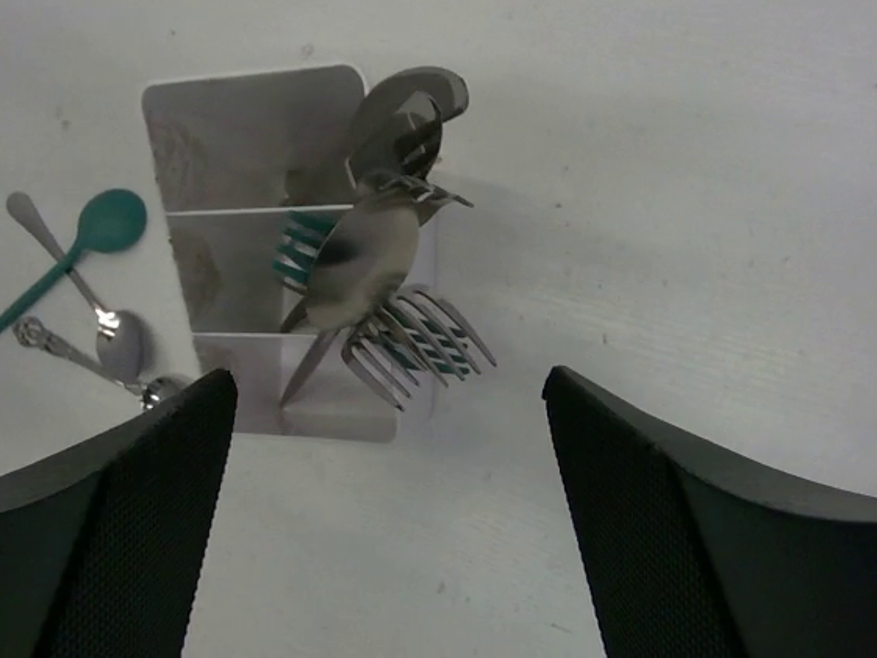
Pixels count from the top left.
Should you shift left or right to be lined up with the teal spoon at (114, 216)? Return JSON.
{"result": "left"}
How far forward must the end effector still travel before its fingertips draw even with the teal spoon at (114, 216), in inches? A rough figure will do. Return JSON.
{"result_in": 8}
